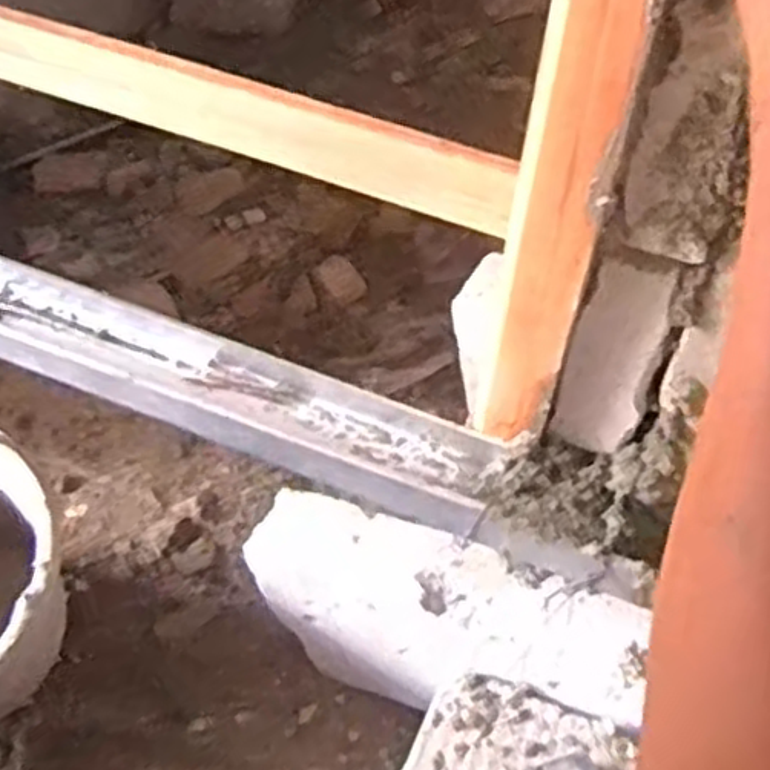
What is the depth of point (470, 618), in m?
0.83
